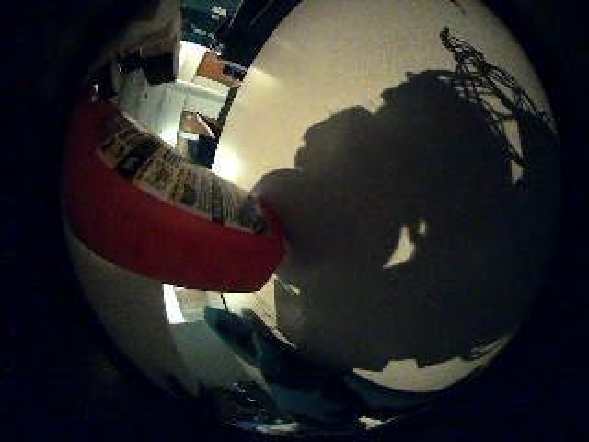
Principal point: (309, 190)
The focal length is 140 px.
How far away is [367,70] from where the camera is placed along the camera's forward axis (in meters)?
0.067

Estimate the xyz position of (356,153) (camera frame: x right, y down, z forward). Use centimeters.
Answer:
(2.2, -1.5, 6.9)

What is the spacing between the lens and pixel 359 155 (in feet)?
0.221

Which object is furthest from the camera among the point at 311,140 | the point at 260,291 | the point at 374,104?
the point at 260,291

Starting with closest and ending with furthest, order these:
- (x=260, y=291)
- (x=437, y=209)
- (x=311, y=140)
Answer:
(x=437, y=209)
(x=311, y=140)
(x=260, y=291)

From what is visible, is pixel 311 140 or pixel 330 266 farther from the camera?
pixel 311 140

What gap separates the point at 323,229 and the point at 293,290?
59mm

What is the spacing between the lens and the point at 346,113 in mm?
74

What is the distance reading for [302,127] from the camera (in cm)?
9.9

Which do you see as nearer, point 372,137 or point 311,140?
point 372,137

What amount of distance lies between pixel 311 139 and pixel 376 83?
0.174 feet

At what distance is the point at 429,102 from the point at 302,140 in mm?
81

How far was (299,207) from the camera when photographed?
0.092 m

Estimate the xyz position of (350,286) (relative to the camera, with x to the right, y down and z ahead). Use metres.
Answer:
(0.019, 0.055, 0.061)

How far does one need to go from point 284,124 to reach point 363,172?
0.085 meters

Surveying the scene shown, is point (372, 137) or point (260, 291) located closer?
point (372, 137)

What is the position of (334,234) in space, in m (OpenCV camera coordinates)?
(0.011, 0.028, 0.072)

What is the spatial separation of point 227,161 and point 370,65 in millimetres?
268

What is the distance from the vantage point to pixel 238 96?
10.94 inches

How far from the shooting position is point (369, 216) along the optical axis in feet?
0.200

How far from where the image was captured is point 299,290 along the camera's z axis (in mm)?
83

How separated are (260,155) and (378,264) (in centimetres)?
13.8

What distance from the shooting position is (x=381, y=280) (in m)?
0.052
